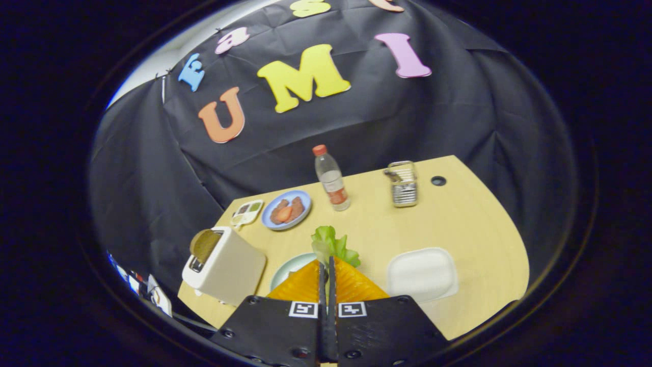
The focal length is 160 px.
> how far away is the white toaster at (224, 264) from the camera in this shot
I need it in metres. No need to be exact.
about 0.27 m
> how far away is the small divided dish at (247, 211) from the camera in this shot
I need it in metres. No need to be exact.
about 0.68 m
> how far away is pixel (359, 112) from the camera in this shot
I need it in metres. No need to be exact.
about 0.64 m
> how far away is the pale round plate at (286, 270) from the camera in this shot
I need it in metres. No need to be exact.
about 0.35 m
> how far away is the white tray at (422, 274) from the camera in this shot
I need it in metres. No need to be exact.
about 0.25 m
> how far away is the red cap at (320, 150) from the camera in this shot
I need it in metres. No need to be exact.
about 0.41 m
